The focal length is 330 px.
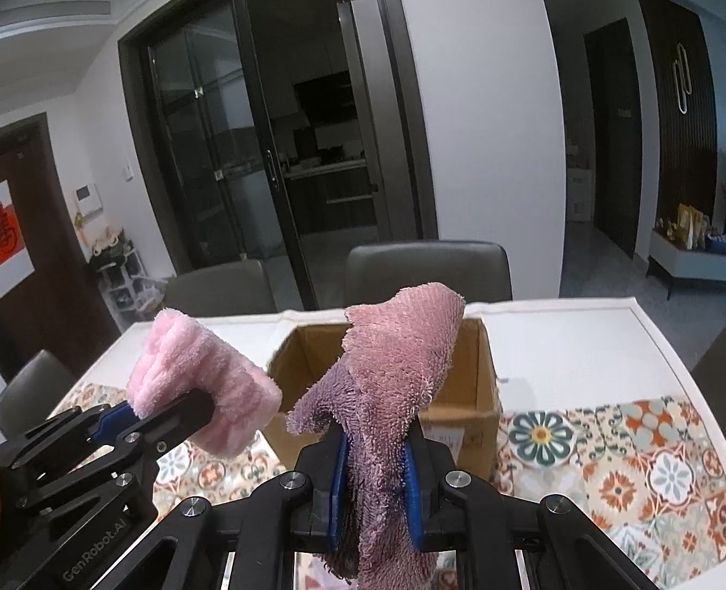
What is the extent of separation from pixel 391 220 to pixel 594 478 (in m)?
1.516

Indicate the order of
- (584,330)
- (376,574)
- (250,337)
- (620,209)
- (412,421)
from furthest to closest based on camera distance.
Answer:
(620,209)
(250,337)
(584,330)
(412,421)
(376,574)

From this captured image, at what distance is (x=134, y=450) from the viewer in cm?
8.8

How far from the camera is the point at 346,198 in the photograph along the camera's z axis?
338.8cm

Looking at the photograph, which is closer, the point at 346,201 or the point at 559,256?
the point at 559,256

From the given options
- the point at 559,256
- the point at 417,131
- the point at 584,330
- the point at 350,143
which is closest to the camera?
the point at 584,330

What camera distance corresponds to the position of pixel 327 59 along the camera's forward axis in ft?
9.268

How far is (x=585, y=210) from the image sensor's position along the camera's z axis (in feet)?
9.415

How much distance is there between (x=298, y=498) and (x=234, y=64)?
182.2cm

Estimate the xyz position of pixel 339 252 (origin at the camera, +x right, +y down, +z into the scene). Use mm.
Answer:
(-215, -392, 3042)

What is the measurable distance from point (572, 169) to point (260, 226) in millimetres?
2999

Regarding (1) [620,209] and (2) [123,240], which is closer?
(2) [123,240]

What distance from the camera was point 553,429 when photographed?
35.7 cm

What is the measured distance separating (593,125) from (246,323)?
3585 millimetres

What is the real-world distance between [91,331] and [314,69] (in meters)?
3.144

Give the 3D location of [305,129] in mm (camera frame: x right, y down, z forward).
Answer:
(-659, -1911, 3438)

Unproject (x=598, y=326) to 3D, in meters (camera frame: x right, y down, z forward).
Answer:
(0.443, 0.049, 0.510)

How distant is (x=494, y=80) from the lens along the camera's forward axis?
1.038 meters

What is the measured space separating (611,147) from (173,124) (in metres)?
3.439

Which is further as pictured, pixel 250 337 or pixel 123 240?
pixel 123 240

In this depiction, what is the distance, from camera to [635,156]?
1843 millimetres

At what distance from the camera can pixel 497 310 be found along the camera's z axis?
0.621 meters

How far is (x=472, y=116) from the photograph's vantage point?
1139 mm
